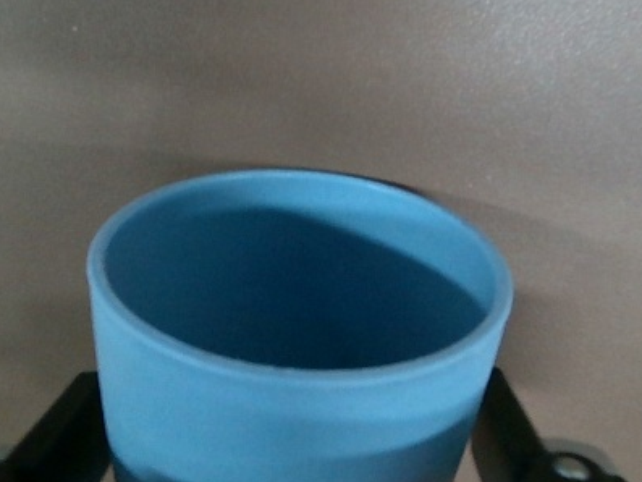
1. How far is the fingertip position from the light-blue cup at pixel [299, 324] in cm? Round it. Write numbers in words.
two centimetres
